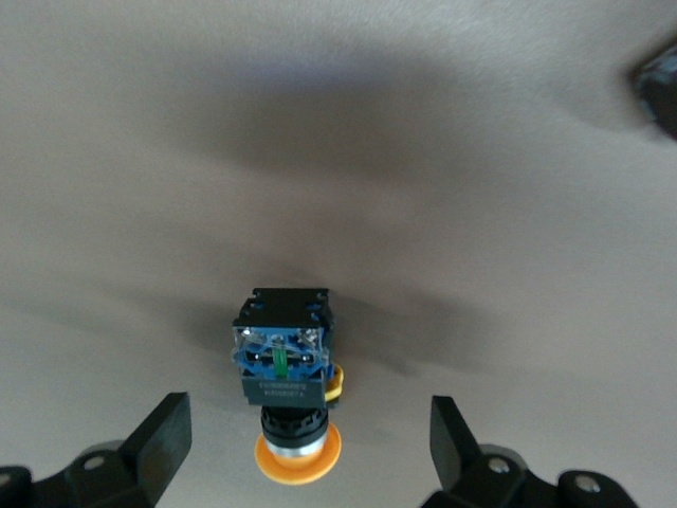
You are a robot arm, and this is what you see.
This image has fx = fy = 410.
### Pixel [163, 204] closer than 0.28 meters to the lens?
yes

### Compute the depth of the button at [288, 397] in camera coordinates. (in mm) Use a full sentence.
Along the camera's viewing axis, the button at [288, 397] is 161 millimeters out.

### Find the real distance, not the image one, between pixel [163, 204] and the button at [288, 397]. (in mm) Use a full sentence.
The 3D distance between pixel [163, 204] and the button at [288, 397] comes to 90 millimeters.

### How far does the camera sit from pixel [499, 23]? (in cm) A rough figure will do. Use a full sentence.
From the viewpoint of this photo, pixel [499, 23] is 12 centimeters away.

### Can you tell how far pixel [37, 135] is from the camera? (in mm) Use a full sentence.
From where the picture was taken, pixel [37, 135] is about 151 millimeters away.

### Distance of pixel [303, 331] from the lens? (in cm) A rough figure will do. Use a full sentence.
The range from the camera to pixel [303, 331] is 15 centimeters.

